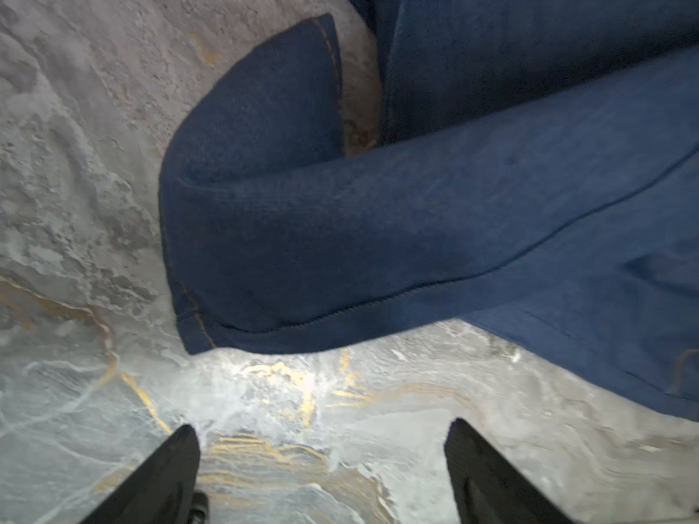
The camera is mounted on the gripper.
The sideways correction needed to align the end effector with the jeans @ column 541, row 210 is 5.7 cm to the right.
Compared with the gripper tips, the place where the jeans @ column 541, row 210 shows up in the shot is higher.
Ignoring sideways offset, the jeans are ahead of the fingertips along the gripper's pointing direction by 1.2 cm.
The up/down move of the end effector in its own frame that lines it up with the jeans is 6.6 cm up.
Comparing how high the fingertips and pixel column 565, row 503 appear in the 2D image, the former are higher.
